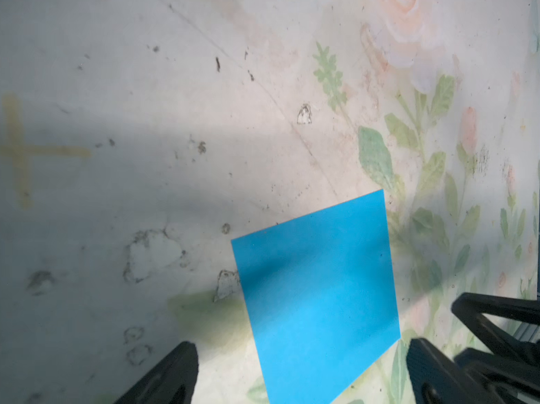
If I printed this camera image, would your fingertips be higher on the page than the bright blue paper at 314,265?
no
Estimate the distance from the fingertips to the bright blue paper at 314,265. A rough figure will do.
5 cm
